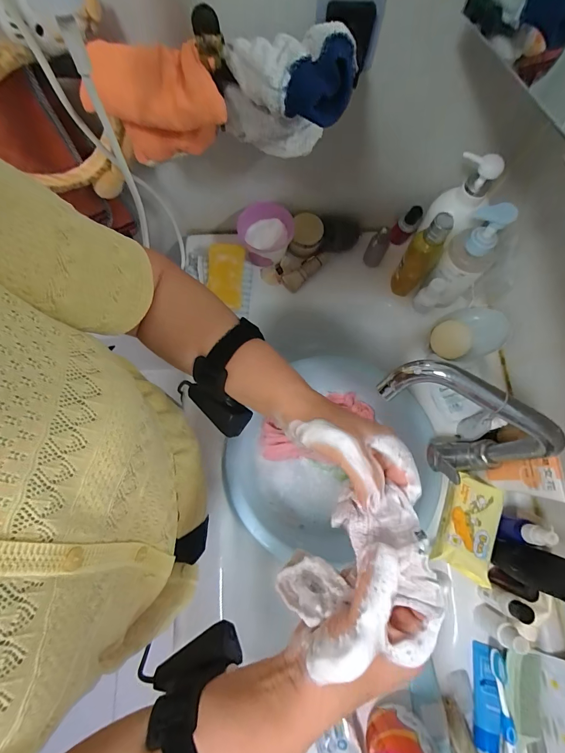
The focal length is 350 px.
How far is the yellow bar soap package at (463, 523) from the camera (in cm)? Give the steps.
Opposite edges: (475, 478), (460, 573)
Physical size ≈ 13.1 cm
Apparent size = √((475 - 460)² + (573 - 478)²) = 96 px
Depth = focal length · physical size / apparent size = 350 · 13.1 / 96 = 47.8 cm
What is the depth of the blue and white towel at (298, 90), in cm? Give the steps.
Opposite edges: (285, 33), (285, 159)
Physical size ≈ 12.2 cm
Apparent size = 159 - 33 = 126 px
Depth = focal length · physical size / apparent size = 350 · 12.2 / 126 = 33.9 cm
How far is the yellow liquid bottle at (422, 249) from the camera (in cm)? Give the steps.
Opposite edges: (444, 212), (401, 296)
Physical size ≈ 14.1 cm
Apparent size = √((444 - 401)² + (296 - 212)²) = 94 px
Depth = focal length · physical size / apparent size = 350 · 14.1 / 94 = 52.5 cm
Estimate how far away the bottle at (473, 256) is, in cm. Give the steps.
Opposite edges: (514, 205), (422, 308)
Physical size ≈ 19.9 cm
Apparent size = √((514 - 422)² + (308 - 205)²) = 138 px
Depth = focal length · physical size / apparent size = 350 · 19.9 / 138 = 50.5 cm
